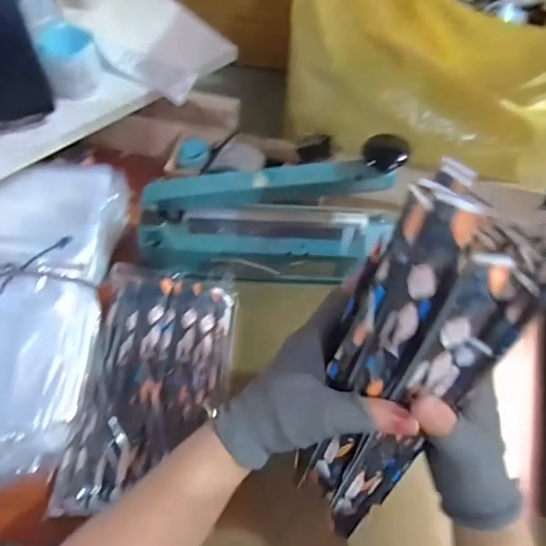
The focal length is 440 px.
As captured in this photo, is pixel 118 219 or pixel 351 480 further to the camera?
pixel 118 219

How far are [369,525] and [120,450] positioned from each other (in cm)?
35.6

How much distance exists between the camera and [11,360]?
17.32 inches

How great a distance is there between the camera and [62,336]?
45.8 cm

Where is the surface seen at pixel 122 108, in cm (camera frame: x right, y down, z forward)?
(-18.8, -20.5, 54.4)

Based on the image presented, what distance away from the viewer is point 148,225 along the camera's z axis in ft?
1.610

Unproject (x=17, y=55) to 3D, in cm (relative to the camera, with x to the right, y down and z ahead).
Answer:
(-27.2, -23.2, 46.6)

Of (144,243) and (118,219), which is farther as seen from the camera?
(118,219)

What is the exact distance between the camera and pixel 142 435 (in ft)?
1.393

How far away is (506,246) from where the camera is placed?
0.846 feet

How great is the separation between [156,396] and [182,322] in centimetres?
8.3

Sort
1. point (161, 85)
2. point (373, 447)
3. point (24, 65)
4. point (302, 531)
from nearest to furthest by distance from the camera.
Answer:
point (373, 447) < point (302, 531) < point (24, 65) < point (161, 85)

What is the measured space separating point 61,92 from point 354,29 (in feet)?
1.116

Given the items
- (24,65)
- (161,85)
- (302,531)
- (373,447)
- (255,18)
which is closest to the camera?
(373,447)

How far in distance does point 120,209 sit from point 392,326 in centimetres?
42.8

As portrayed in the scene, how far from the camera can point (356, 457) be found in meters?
0.307

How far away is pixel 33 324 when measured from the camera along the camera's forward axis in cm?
45.7

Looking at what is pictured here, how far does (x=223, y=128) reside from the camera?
0.588 metres

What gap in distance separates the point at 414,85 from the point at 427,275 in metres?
0.328

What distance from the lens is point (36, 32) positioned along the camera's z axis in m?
0.505

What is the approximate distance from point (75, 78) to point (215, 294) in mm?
301

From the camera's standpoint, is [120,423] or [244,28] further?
[244,28]

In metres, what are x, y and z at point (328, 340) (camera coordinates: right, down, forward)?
(0.038, 0.047, 0.302)
